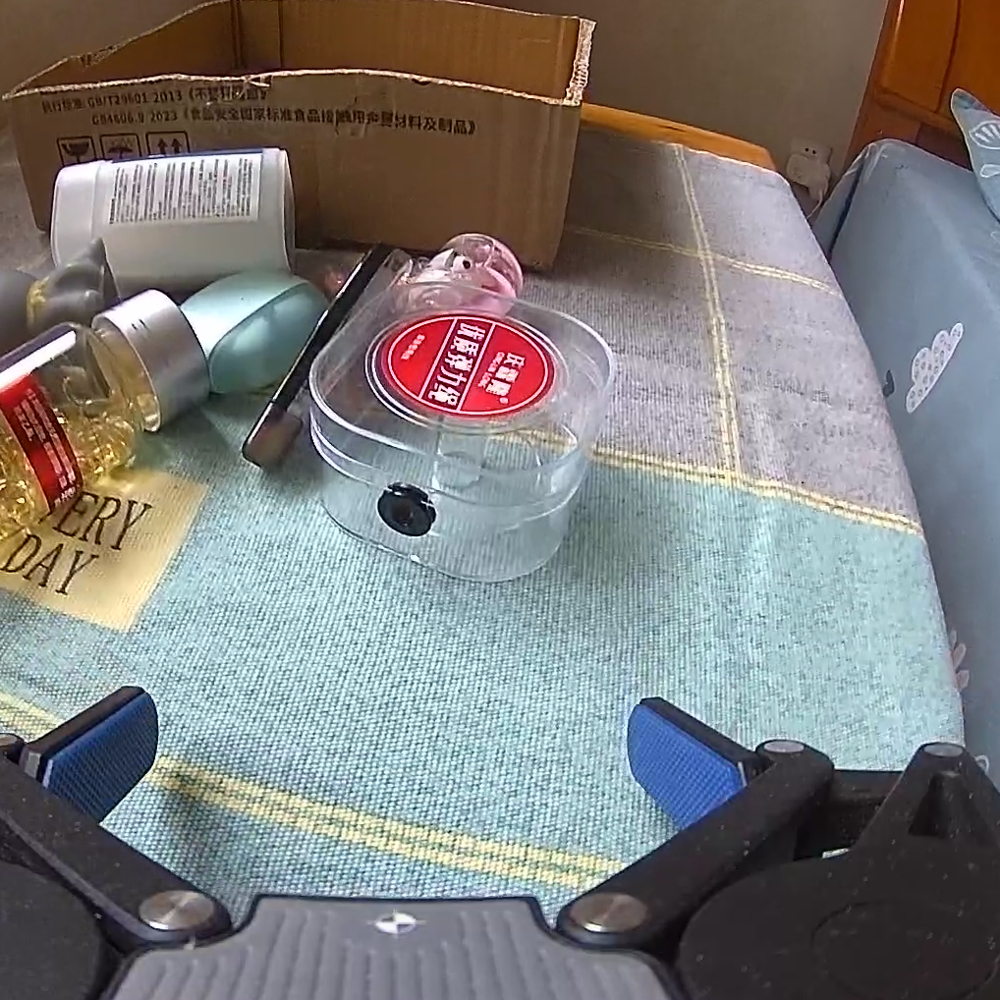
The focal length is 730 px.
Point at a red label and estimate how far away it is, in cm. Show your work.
Location: (455, 362)
Edge pixels: (377, 365), (555, 365)
Size in the image = 555 − 377 = 178 px
Actual size ≈ 4.6 cm
Depth = focal length × actual size / size in the image = 730 × 4.6 / 178 = 18.9 cm
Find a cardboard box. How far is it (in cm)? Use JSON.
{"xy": [421, 119], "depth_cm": 24.0}
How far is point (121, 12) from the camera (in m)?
0.52
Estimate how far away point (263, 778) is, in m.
0.15
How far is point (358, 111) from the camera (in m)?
0.24
